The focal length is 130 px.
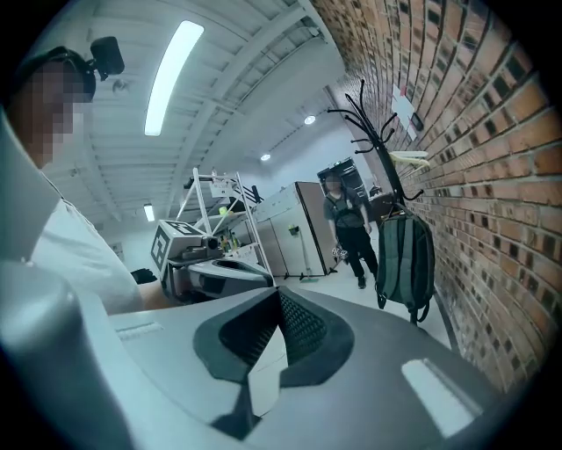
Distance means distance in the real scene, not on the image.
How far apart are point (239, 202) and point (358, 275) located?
6.451 ft

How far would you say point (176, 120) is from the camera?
1248 millimetres

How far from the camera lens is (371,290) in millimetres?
1425

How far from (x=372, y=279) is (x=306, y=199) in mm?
1713

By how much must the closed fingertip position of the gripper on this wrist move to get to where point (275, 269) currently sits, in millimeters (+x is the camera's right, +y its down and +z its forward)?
(-145, 1054, 3005)

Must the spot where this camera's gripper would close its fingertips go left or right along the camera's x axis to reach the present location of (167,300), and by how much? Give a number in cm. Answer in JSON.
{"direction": "left", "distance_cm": 15.7}

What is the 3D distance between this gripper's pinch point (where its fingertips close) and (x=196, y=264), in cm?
11.6

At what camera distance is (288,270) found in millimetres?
2837

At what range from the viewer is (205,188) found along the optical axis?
4.830 ft

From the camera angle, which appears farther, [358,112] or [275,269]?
[275,269]

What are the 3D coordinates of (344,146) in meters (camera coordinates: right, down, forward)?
(2.589, -3.177, 4.703)

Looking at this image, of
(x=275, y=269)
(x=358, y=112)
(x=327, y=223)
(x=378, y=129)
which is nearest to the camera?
(x=358, y=112)

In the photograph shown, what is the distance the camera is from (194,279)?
0.138 metres

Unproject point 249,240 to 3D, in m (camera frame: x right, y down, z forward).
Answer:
(-0.847, 0.446, 3.468)

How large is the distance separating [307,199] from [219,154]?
5.783ft

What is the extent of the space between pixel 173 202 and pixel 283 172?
179.32 inches

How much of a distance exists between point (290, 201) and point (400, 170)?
5.861 feet

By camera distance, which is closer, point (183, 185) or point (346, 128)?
point (183, 185)

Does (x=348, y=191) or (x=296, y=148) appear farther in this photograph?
(x=296, y=148)

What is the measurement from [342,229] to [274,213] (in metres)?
1.489

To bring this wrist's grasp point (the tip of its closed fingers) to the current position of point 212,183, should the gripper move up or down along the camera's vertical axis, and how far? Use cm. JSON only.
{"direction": "up", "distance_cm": 52.0}

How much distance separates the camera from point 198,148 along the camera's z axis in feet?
6.276

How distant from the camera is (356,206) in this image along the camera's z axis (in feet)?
5.181

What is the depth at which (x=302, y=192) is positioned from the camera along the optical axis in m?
2.361

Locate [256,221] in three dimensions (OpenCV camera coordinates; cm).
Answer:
(-60.7, -4.4, 321.6)

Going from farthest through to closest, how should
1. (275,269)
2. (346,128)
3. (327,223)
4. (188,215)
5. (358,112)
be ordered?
1. (346,128)
2. (275,269)
3. (327,223)
4. (188,215)
5. (358,112)

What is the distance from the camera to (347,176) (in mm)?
4986
